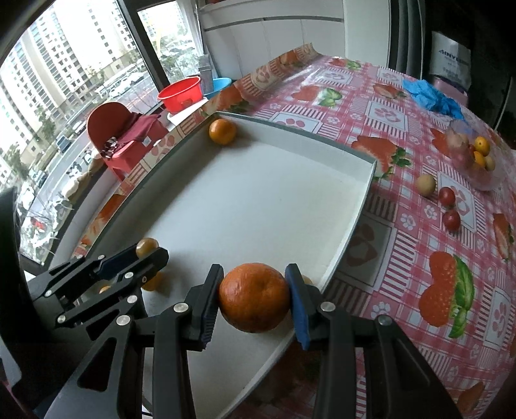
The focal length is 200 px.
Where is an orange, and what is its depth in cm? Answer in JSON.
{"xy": [255, 297], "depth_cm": 8.7}
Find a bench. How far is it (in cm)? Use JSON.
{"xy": [403, 226], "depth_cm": 15.4}
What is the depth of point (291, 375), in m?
0.117
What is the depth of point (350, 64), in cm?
35.9
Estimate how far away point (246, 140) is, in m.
0.244
